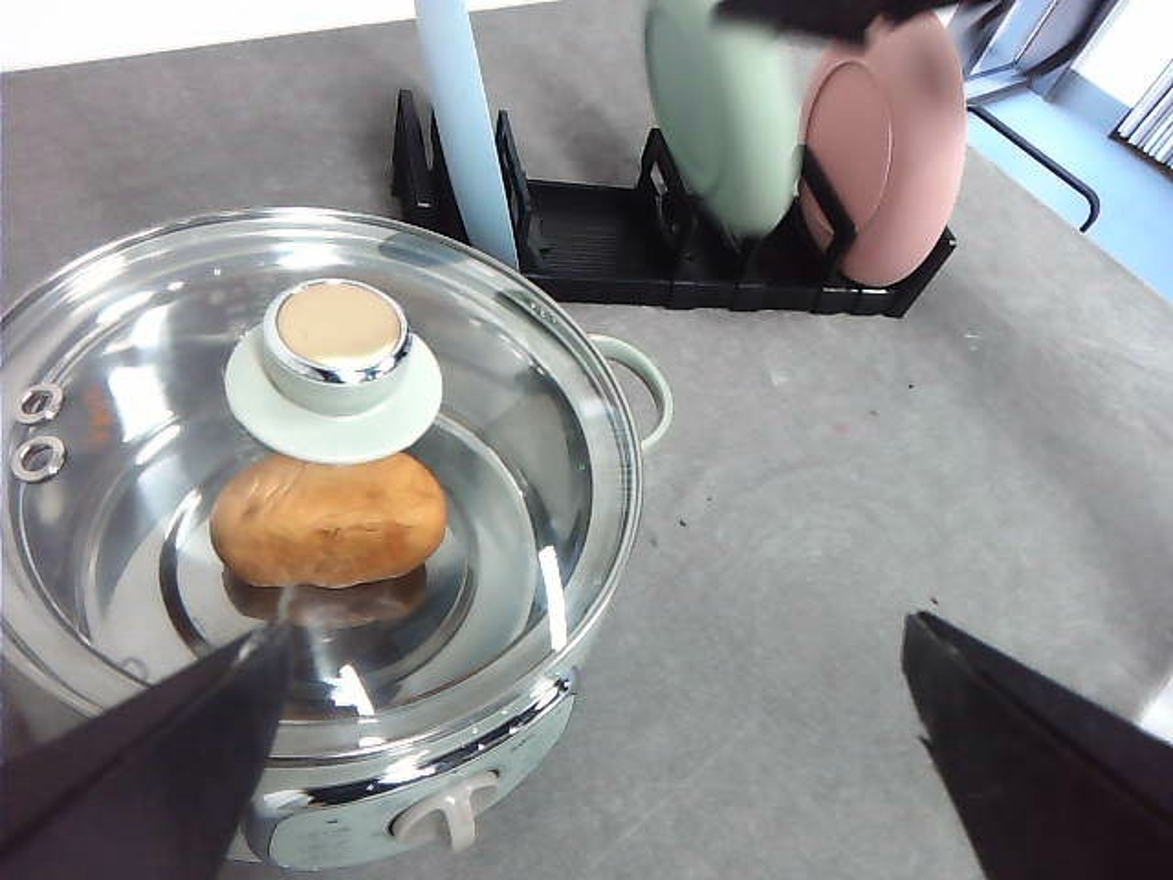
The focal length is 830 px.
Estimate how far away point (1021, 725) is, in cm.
8.3
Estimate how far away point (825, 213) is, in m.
0.639
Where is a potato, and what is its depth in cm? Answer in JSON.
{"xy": [295, 521], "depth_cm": 33.4}
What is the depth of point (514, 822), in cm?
37.7
